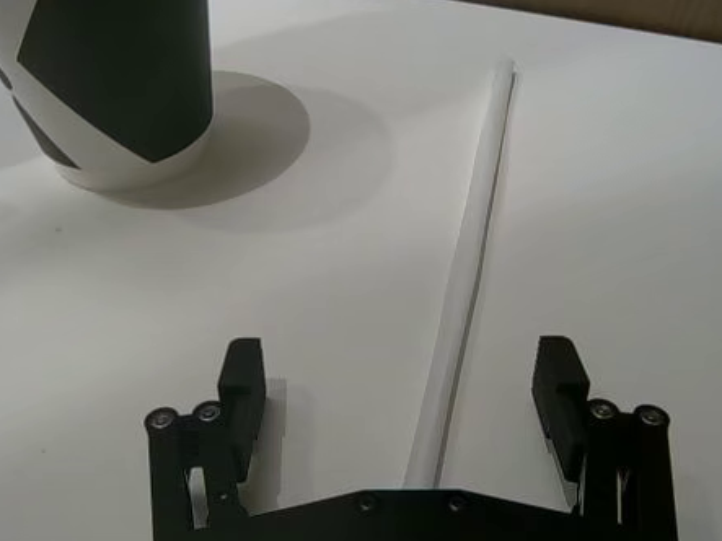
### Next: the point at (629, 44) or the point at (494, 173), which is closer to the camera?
The point at (494, 173).

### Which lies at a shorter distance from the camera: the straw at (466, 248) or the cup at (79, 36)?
The cup.

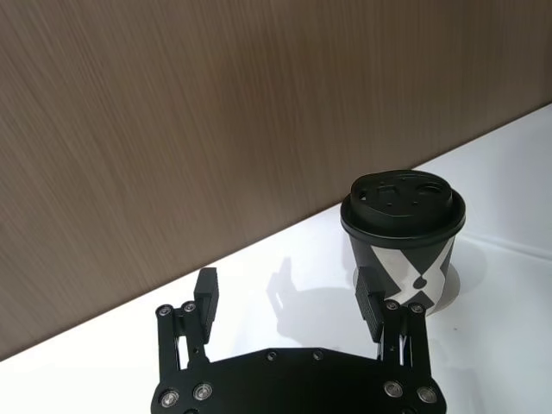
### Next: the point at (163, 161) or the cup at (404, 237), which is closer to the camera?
The cup at (404, 237).

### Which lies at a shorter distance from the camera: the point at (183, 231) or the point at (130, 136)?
The point at (130, 136).

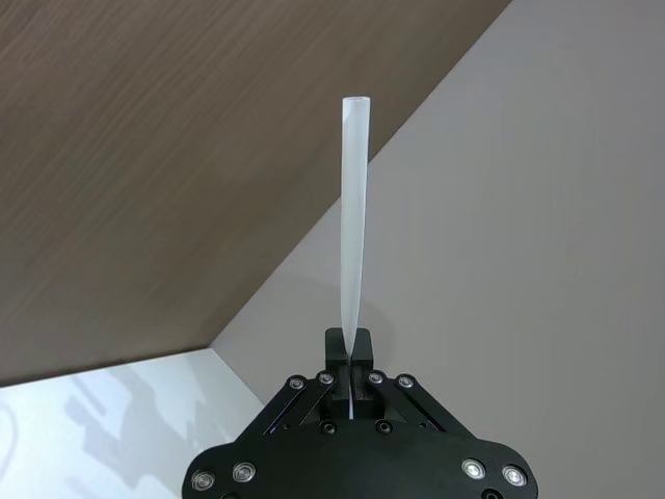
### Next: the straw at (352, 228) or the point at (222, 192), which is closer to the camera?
The straw at (352, 228).

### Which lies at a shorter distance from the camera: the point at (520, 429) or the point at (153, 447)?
The point at (153, 447).

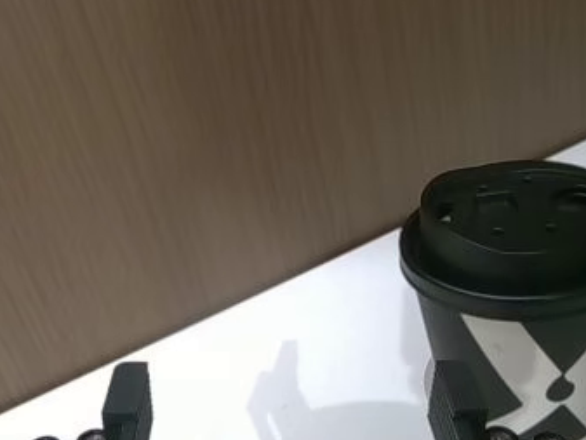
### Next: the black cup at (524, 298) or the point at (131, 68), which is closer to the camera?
The black cup at (524, 298).

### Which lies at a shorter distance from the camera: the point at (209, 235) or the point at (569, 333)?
The point at (569, 333).

